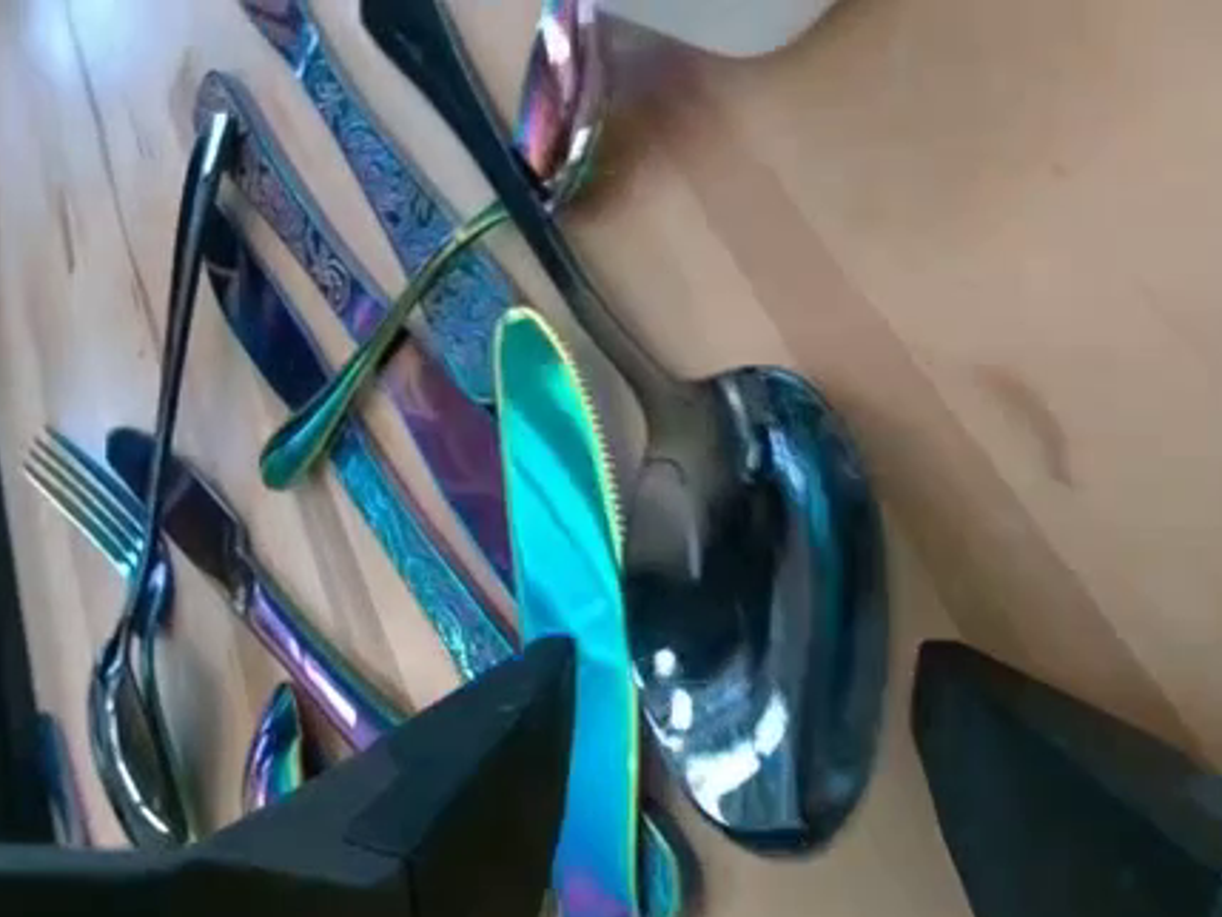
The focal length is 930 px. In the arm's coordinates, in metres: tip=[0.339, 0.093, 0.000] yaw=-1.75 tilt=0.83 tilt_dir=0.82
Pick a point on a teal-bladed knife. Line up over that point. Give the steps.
Teal-bladed knife: pixel (562, 570)
Where the gripper would land: (754, 682)
Error right in the picture ~ -0.035 m
Error up in the picture ~ 0.013 m
Picture right, in the arm's axes = (cos(yaw), sin(yaw)) = (cos(-1.75), sin(-1.75)) = (-0.178, -0.984)
Picture up, in the arm's axes = (-sin(yaw), cos(yaw)) = (0.984, -0.178)
Move = error right * picture right + error up * picture up = -0.035 * (-0.178, -0.984) + 0.013 * (0.984, -0.178) = (0.019, 0.032) m
Target = tip + move = (0.339, 0.093) + (0.019, 0.032) = (0.358, 0.125) m
Distance to move = sqrt(0.019**2 + 0.032**2) = 0.037 m
Lined up to begin with (within 0.02 m)? 0.037 >= 0.02, so no
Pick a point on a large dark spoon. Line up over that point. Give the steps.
Large dark spoon: pixel (744, 642)
Where the gripper would land: (754, 682)
Error right in the picture ~ 0.006 m
Error up in the picture ~ 0.005 m
Picture right, in the arm's axes = (cos(yaw), sin(yaw)) = (cos(-1.75), sin(-1.75)) = (-0.178, -0.984)
Picture up, in the arm's axes = (-sin(yaw), cos(yaw)) = (0.984, -0.178)
Move = error right * picture right + error up * picture up = 0.006 * (-0.178, -0.984) + 0.005 * (0.984, -0.178) = (0.004, -0.007) m
Target = tip + move = (0.339, 0.093) + (0.004, -0.007) = (0.343, 0.086) m
Distance to move = sqrt(0.004**2 + (-0.007)**2) = 0.008 m
Lined up to begin with (within 0.02 m)? 0.008 < 0.02, so yes
